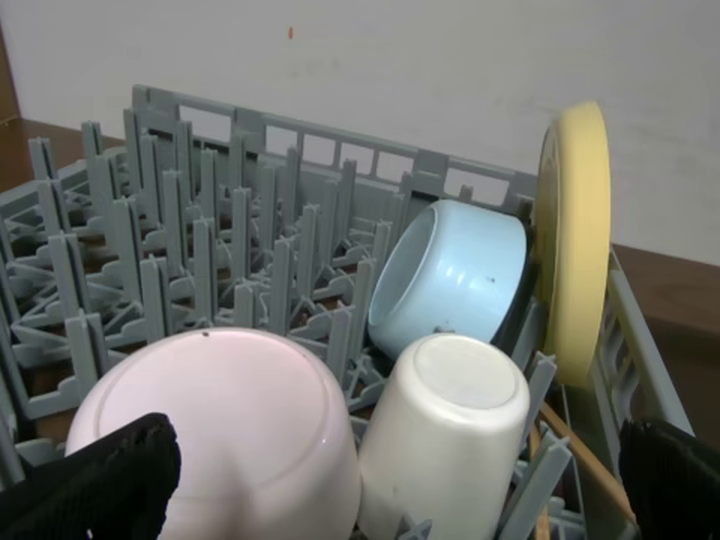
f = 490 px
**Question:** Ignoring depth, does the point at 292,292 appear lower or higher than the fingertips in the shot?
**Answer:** higher

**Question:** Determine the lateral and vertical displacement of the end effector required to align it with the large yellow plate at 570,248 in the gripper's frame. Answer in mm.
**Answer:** 87 millimetres right, 24 millimetres down

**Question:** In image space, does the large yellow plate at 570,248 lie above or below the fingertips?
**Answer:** above

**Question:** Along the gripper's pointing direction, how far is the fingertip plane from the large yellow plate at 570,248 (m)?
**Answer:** 0.152 metres

